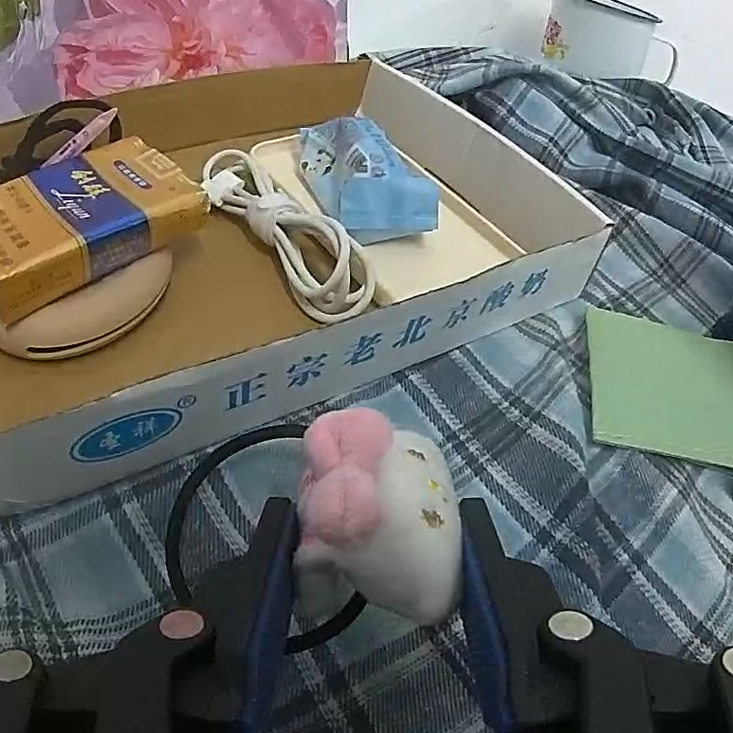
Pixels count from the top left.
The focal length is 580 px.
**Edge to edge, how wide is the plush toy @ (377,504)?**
I'd estimate 3.0 cm.

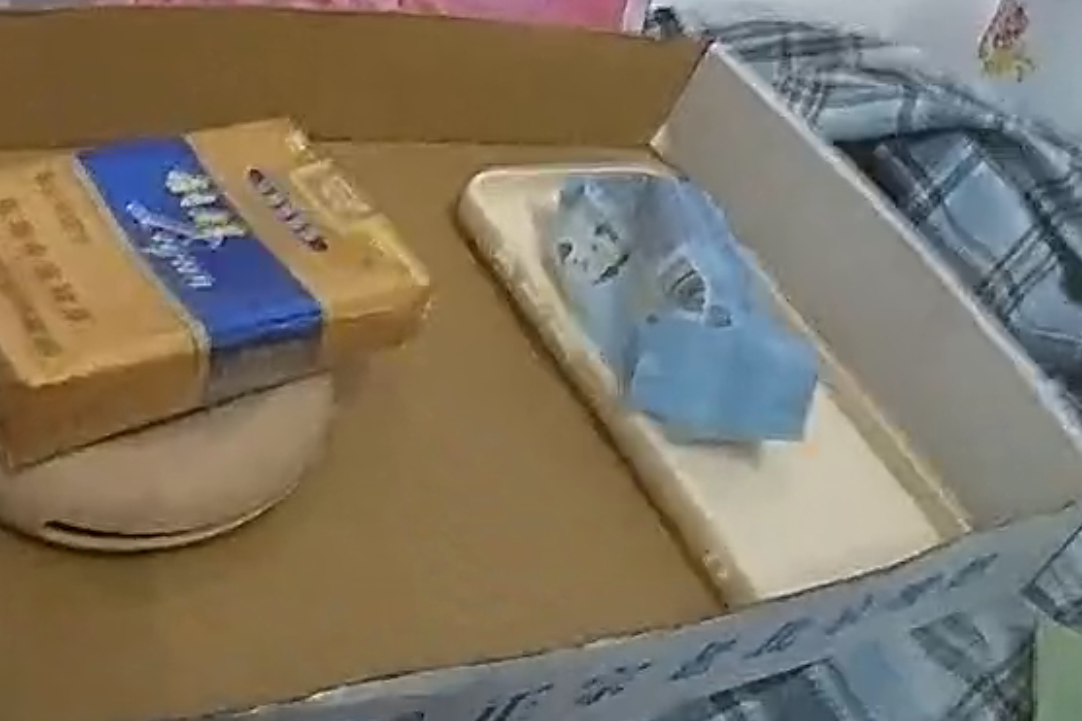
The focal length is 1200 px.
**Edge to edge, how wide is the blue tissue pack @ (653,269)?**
I'd estimate 3.9 cm.

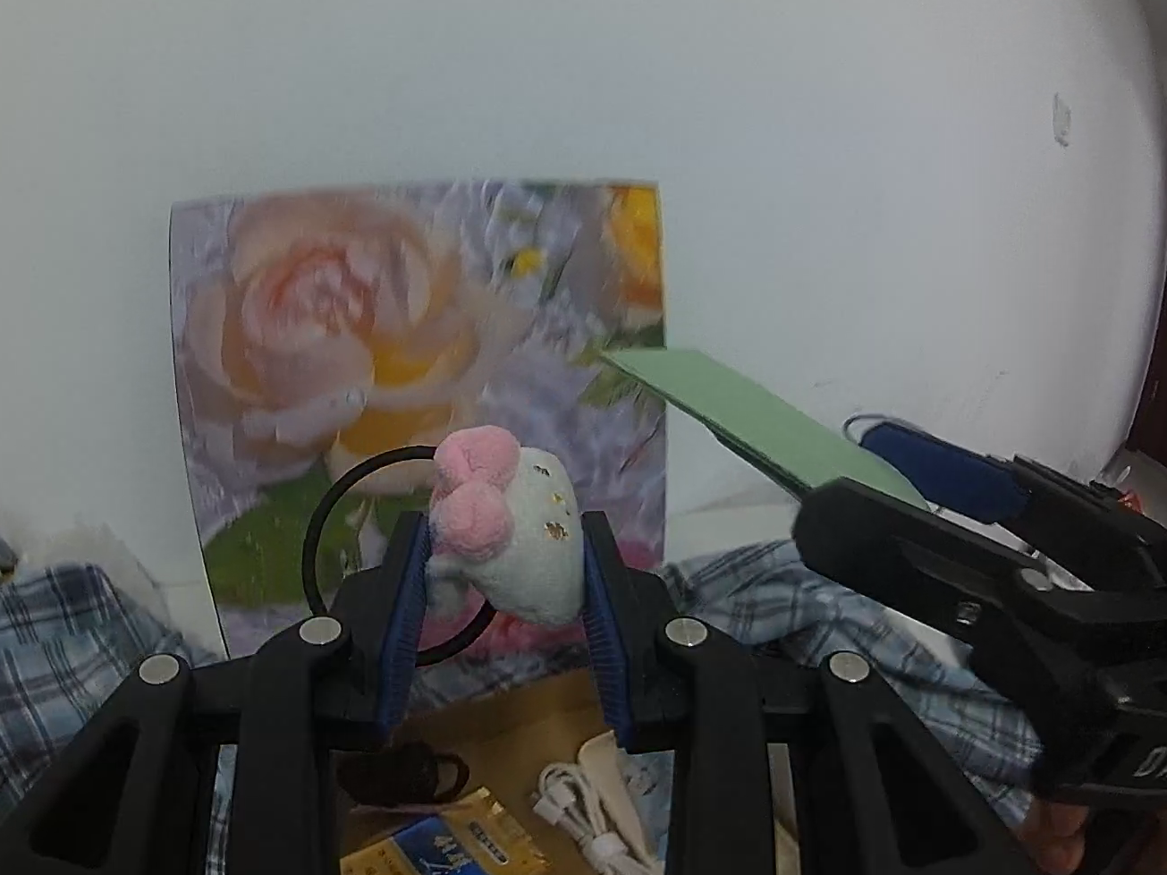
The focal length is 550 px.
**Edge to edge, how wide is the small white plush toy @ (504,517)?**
I'd estimate 3.0 cm.

